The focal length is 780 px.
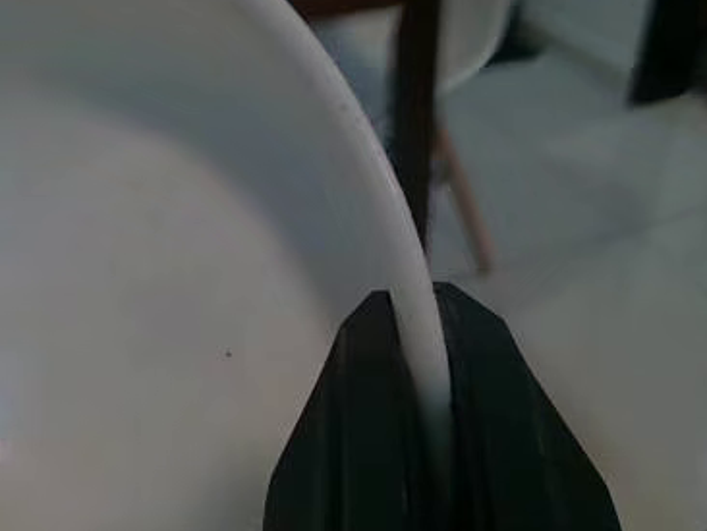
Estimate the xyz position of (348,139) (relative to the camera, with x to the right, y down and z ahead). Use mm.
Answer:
(0, -13, 82)

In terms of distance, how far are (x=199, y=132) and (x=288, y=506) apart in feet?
0.221

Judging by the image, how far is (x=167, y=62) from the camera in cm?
11.4

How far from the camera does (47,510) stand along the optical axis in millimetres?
142

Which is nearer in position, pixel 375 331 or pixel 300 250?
pixel 375 331

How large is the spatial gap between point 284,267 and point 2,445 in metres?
0.069

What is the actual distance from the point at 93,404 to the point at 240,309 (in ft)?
0.118

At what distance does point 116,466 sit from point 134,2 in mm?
78

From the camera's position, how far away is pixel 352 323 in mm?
86

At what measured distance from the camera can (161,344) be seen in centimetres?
13.1

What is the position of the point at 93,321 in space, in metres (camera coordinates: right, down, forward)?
(-0.045, 0.010, 0.136)

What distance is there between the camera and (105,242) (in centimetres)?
13.3

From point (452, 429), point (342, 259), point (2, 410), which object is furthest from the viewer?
point (2, 410)

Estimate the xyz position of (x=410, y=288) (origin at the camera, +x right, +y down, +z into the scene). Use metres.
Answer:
(0.006, 0.002, 0.082)

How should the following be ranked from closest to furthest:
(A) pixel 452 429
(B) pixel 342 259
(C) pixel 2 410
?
(A) pixel 452 429
(B) pixel 342 259
(C) pixel 2 410

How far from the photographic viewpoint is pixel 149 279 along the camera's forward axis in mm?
131

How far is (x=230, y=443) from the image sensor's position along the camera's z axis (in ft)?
0.415

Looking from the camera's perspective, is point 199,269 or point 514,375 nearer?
point 514,375

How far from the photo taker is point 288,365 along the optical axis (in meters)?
0.119

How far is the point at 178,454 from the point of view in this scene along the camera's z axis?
13.2 cm

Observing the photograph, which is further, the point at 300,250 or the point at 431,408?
the point at 300,250

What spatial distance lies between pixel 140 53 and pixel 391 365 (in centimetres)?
6.6

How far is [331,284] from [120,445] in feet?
0.174
